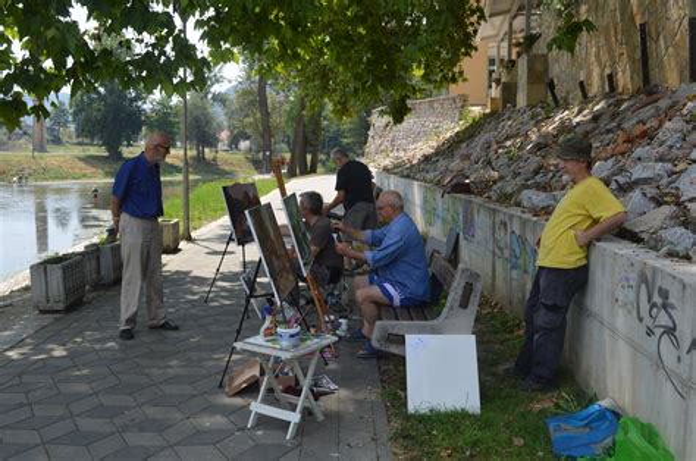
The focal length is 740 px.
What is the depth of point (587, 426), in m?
4.082
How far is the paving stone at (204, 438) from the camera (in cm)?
448.8
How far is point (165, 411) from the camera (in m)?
4.922
